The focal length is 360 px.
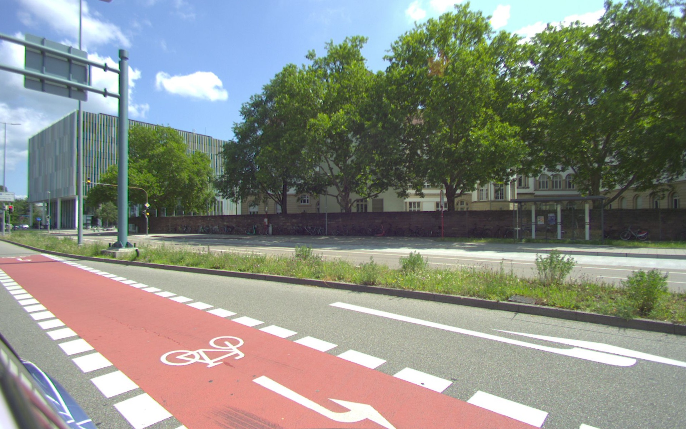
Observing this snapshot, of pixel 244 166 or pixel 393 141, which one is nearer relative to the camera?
pixel 393 141

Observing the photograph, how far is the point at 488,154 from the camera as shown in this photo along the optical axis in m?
23.5

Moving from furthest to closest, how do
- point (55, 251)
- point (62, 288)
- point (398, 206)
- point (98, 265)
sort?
point (398, 206) → point (55, 251) → point (98, 265) → point (62, 288)

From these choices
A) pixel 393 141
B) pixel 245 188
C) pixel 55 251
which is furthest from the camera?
pixel 245 188

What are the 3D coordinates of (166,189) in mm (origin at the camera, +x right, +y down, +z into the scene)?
(-27645, -3749, 57449)

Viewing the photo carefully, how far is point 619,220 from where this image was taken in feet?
86.1

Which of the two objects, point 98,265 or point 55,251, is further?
point 55,251

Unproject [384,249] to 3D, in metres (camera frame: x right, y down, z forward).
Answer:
(2.84, 2.14, 21.76)

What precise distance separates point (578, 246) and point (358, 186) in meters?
25.0

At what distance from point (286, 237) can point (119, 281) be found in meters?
27.7

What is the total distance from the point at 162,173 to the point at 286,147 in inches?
1109

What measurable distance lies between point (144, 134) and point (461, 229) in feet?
152

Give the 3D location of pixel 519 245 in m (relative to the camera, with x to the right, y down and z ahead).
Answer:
(10.37, 1.75, 20.31)

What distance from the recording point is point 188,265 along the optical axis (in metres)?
10.1

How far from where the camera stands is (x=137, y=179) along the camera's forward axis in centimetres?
4627

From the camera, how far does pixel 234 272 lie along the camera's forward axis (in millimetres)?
8752

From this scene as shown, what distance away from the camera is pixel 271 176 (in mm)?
30623

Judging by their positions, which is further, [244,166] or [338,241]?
[244,166]

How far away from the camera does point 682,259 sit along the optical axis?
13.9 meters

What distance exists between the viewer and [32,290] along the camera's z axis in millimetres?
7659

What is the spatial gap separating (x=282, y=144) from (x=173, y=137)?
30385mm

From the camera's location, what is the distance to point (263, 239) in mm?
33216

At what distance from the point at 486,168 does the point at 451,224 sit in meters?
7.74
